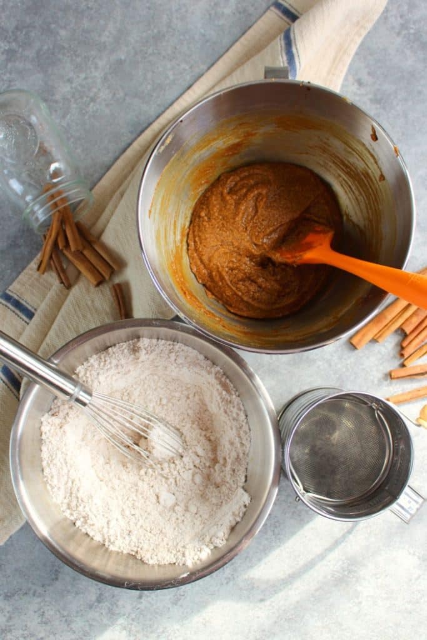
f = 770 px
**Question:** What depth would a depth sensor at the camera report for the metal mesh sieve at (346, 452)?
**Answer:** 28.0 inches.

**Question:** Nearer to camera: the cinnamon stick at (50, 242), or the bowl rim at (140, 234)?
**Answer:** The bowl rim.

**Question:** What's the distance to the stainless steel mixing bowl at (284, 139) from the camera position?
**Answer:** 25.2 inches.

